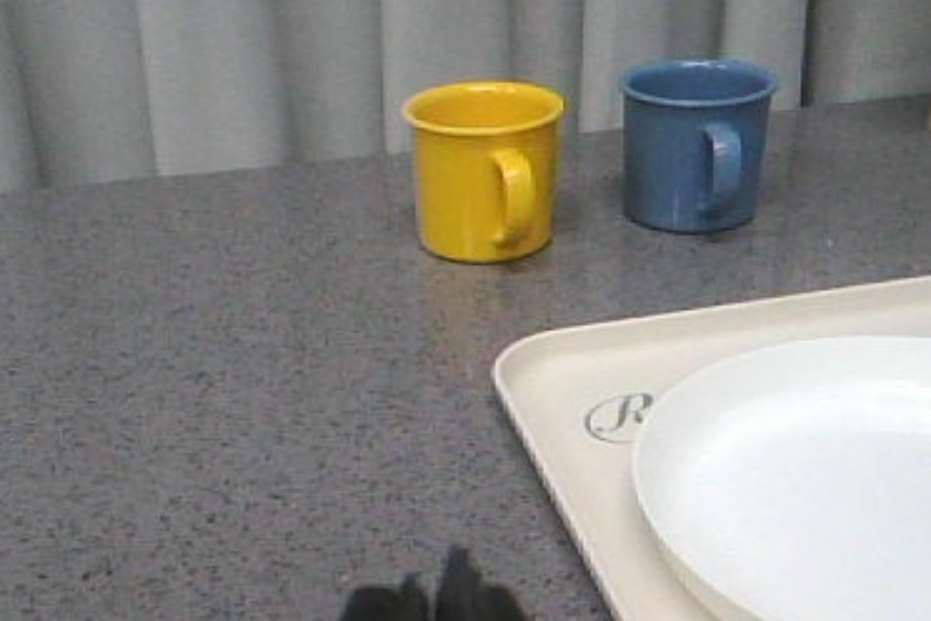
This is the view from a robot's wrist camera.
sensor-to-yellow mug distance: 55.1 centimeters
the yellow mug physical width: 6.7 centimeters
